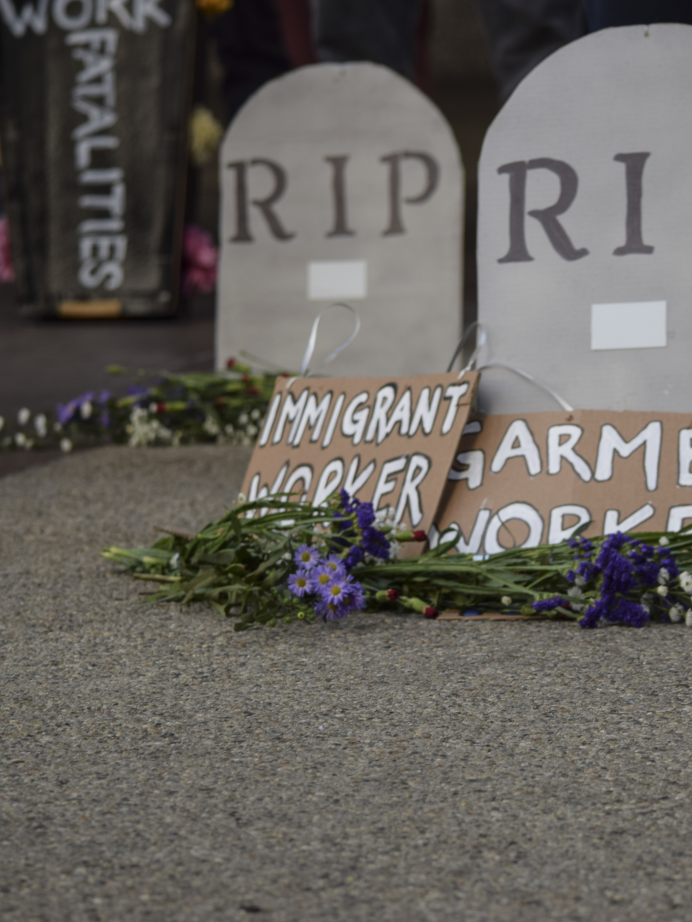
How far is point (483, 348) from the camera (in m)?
6.230
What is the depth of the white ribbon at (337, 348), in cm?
638.6
